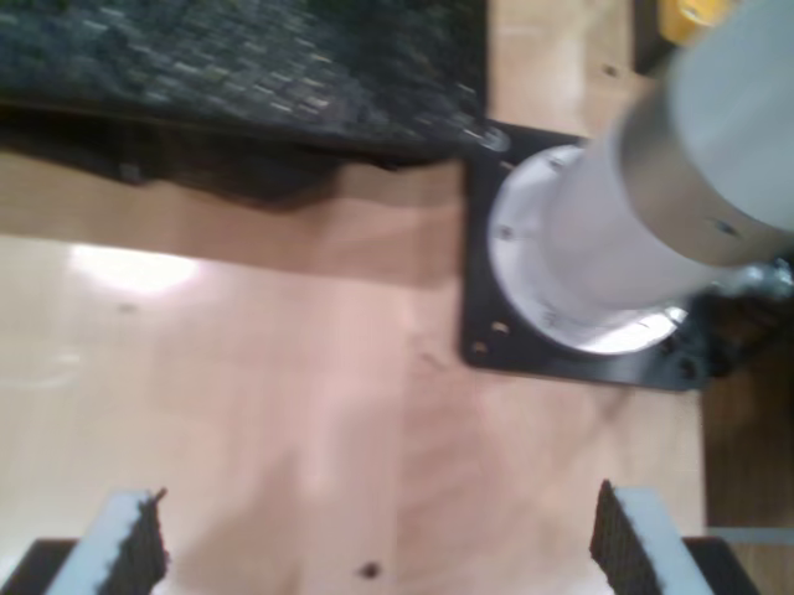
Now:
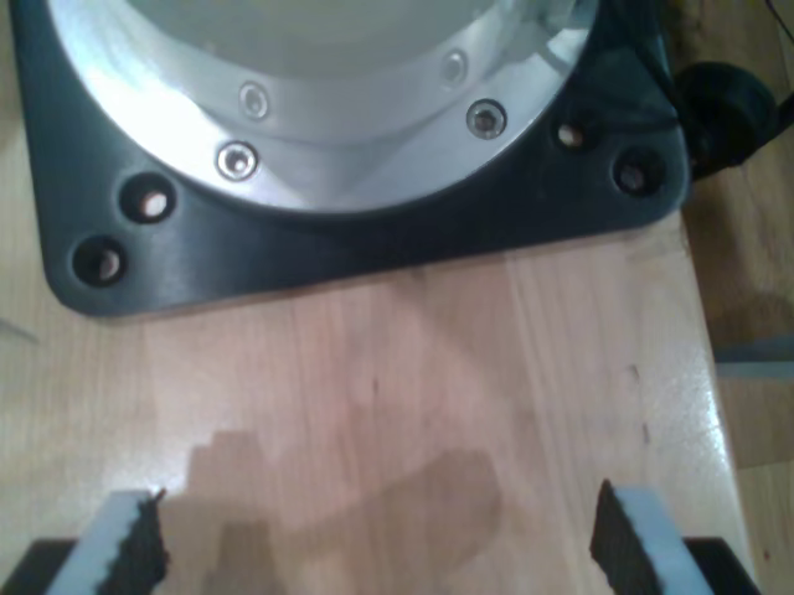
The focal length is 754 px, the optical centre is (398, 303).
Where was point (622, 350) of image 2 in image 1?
[668, 439]
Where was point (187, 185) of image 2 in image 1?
[529, 324]
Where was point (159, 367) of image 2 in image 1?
[488, 393]
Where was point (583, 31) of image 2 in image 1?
[684, 311]
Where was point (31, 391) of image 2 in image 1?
[437, 388]
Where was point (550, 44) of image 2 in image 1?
[677, 314]
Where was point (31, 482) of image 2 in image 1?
[430, 426]
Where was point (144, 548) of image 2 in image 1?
on the gripper
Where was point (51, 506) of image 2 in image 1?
[436, 438]
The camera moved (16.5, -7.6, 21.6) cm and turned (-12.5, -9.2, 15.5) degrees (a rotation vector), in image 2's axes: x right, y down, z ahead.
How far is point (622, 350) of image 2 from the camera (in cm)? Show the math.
Same point in image 1: (668, 439)
Lens distortion: small
Without the rotation = (668, 439) rotated by (12.5, 9.2, -15.5) degrees = (818, 179)
Parallax in x = 818 − 622 = 196 px
Pixels from centre = 818 − 398 = 420 px
Depth = (focal length × move right − pixels from centre × move ahead) / parallax = (754 × 16.5 − 420 × 21.6) / 196 = (12441 − 9072) / 196 = 3369 / 196 = 17.2 cm
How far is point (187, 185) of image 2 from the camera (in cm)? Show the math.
Same point in image 1: (529, 324)
Lens distortion: small
Without the rotation = (529, 324) rotated by (12.5, 9.2, -15.5) degrees = (640, 101)
Parallax in x = 640 − 187 = 453 px
Pixels from centre = 640 − 398 = 242 px
Depth = (focal length × move right − pixels from centre × move ahead) / parallax = (754 × 16.5 − 242 × 21.6) / 453 = (12441 − 5227.2) / 453 = 7213.8 / 453 = 15.9 cm
